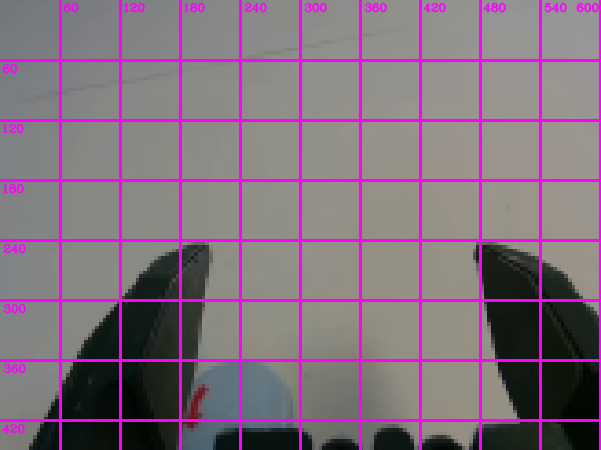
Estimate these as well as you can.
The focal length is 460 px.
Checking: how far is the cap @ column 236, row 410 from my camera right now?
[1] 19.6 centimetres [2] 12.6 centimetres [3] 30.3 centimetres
1
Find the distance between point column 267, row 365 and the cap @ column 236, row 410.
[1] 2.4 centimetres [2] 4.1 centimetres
1
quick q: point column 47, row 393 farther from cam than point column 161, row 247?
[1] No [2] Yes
1
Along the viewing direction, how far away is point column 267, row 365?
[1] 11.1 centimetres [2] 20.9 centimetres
2
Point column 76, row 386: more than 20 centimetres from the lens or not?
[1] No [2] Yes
1
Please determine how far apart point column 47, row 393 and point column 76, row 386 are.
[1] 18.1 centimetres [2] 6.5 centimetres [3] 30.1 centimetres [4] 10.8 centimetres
1
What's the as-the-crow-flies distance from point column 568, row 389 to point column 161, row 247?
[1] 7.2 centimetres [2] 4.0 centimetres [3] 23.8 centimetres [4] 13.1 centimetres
3
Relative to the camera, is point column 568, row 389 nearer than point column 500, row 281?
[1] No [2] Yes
2
